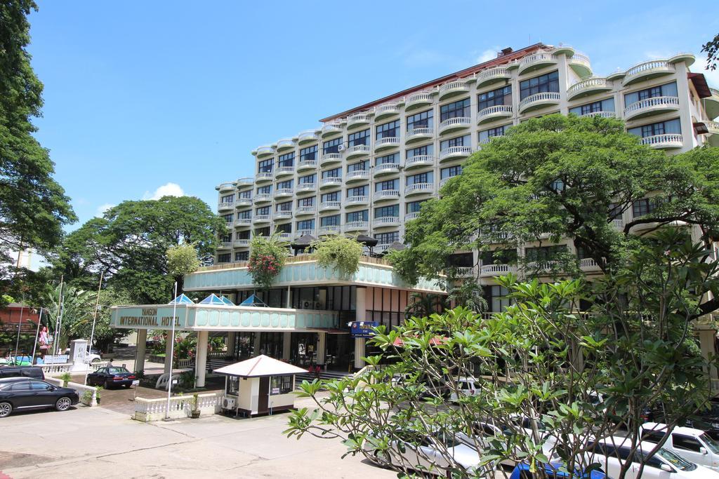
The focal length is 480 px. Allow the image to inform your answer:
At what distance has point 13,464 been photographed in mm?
13031

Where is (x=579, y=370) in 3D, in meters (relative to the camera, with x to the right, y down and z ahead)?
(2.52, 1.50, 5.44)

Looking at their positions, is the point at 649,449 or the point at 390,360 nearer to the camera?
the point at 649,449

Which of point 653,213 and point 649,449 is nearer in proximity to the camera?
point 649,449

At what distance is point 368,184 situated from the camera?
53.0 m

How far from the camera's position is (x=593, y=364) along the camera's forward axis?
4.98 metres

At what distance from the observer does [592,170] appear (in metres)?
23.2

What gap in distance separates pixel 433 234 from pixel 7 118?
24.2 metres

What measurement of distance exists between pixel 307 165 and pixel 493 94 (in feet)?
79.0

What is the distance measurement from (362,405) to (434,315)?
1400mm

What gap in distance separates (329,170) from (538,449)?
178 feet

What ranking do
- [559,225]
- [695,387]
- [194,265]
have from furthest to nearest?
1. [194,265]
2. [559,225]
3. [695,387]

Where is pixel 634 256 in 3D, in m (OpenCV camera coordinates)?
(2.92, 0.18, 5.06)

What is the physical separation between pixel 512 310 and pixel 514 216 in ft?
65.5

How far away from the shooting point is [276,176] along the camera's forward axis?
62375mm

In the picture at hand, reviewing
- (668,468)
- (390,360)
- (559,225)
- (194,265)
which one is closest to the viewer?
(668,468)

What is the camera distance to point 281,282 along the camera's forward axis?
109 feet

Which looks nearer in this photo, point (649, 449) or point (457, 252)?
point (649, 449)

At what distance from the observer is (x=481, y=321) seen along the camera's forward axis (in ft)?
20.1

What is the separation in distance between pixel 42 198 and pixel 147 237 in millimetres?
24475

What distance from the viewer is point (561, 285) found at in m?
5.00

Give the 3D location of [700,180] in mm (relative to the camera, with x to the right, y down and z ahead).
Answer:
(15797, -2733, 22062)

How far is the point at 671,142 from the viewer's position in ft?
111
